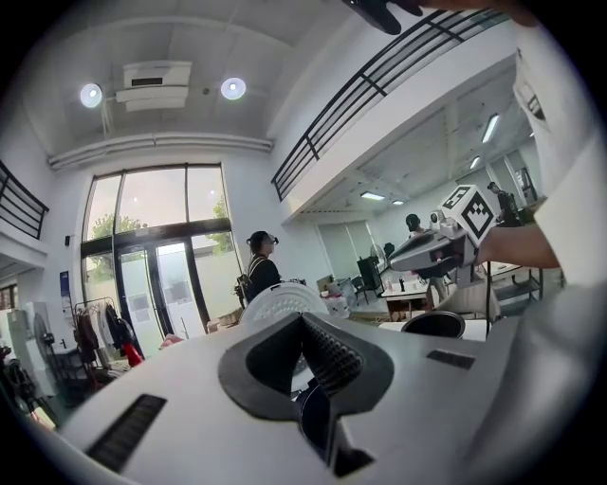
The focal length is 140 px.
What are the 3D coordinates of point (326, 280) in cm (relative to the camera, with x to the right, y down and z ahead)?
(77.4, 106.5, 382.9)

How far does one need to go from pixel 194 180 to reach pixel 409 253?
13.722 ft

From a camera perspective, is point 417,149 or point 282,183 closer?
point 417,149

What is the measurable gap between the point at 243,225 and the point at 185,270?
1524 mm

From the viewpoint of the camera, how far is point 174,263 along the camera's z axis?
2278 millimetres

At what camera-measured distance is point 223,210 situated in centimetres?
315.4

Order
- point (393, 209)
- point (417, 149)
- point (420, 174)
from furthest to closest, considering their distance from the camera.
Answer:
1. point (393, 209)
2. point (420, 174)
3. point (417, 149)

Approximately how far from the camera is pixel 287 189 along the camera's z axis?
3.41m

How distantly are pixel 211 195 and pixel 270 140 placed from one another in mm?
2378

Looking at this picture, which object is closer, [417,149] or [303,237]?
[417,149]

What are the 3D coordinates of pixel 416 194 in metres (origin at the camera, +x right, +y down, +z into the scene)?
(4.837, -1.958, 4.734)

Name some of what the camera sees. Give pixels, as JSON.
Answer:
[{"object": "dark round pot", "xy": [435, 324]}]

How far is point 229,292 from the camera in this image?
8.912 feet

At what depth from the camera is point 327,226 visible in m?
4.52

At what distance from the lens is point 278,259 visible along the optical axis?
3.27 metres

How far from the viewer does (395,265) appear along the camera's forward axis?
8.52 inches

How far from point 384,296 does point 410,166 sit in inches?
121.82

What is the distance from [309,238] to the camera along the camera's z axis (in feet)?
12.98
